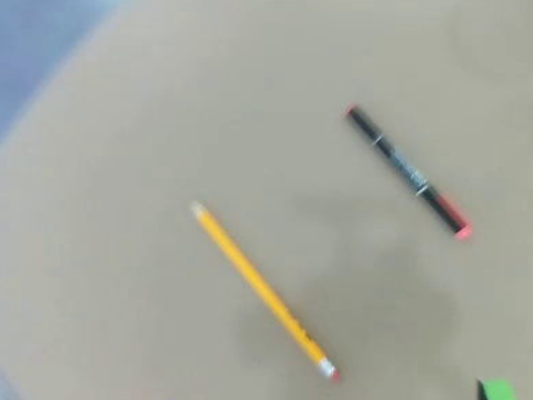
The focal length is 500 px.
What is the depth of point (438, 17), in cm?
37.7
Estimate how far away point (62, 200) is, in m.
0.415
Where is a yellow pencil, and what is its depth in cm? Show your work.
Pixel: (201, 214)
Opposite edges: (193, 203), (336, 379)
Apparent span = sqrt((336 - 193)**2 + (379 - 203)**2) = 227 px
Real span ~ 18.5 cm
Distance from the camera = focal length * real span / apparent span = 500 * 18.5 / 227 = 40.7 cm
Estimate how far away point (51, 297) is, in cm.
42.0
